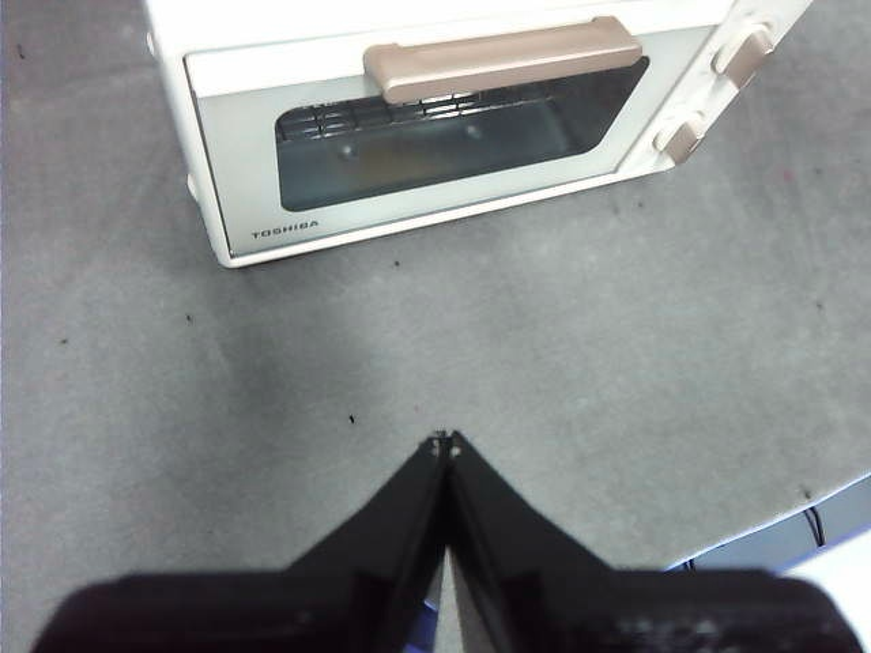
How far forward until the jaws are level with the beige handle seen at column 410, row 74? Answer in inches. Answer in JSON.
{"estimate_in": 6.9}
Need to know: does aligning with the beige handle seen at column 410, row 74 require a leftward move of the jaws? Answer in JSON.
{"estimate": true}
